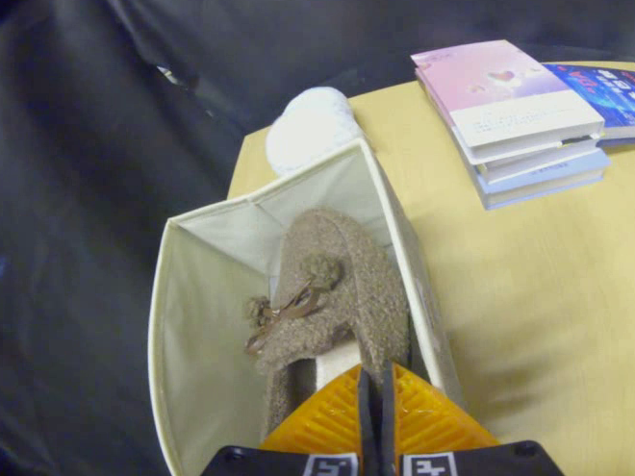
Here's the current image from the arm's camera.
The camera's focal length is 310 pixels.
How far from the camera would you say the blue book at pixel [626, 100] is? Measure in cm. Around 21.9 cm.
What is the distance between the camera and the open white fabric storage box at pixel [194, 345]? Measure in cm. Roughly 23.8 cm.
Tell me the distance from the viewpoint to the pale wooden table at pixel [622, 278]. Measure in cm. Looks like 20.0 cm.
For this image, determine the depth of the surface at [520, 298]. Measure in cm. Its depth is about 25.3 cm.
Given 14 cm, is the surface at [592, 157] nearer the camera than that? No.
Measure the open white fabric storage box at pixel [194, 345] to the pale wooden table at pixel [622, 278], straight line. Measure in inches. About 16.2 in.
